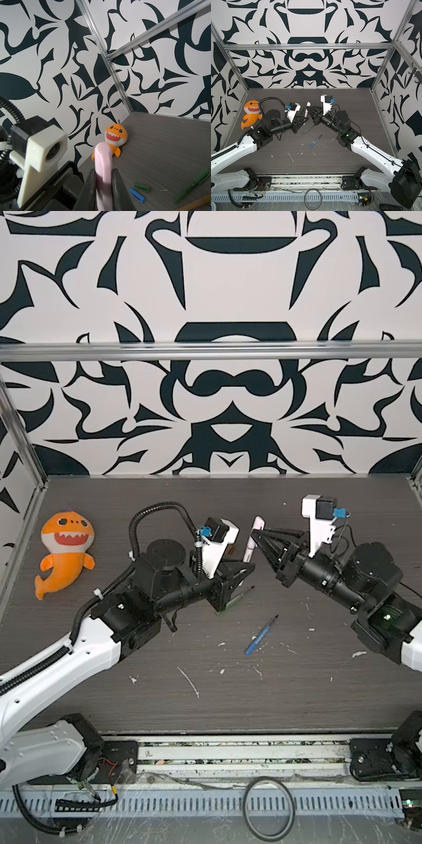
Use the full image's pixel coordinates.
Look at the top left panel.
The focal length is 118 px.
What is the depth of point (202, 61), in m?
0.44
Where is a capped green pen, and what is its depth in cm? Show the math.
Position in the image: (193, 184)
Edges: (175, 202), (209, 169)
Size in pixels = √((209 - 175)² + (202 - 169)²) = 47 px
Physical size ≈ 13.7 cm
Distance = focal length · physical size / size in pixels = 118 · 13.7 / 47 = 34.4 cm
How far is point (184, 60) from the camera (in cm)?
47.6
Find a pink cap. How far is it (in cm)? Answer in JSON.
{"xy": [102, 158], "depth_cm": 8.2}
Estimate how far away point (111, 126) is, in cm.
64.5
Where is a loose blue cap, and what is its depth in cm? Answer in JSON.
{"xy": [137, 195], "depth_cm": 38.9}
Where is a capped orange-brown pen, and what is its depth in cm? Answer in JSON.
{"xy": [204, 200], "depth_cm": 30.0}
